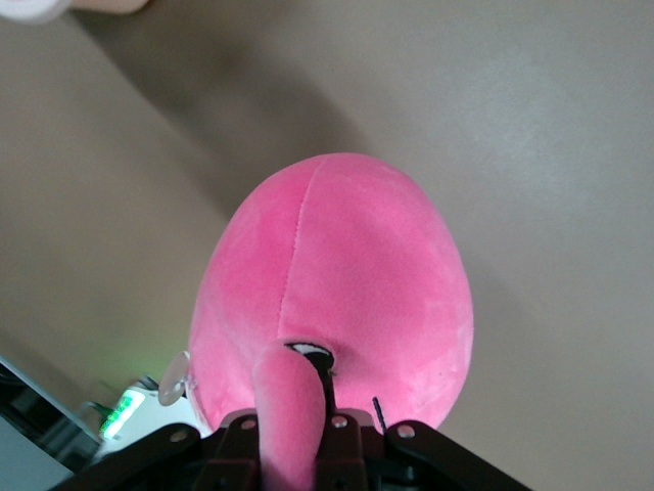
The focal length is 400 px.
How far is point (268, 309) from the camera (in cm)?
15.6
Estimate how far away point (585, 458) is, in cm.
53.1
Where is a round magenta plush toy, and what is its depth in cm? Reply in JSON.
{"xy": [337, 260], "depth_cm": 16.6}
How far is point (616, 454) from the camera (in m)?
0.519
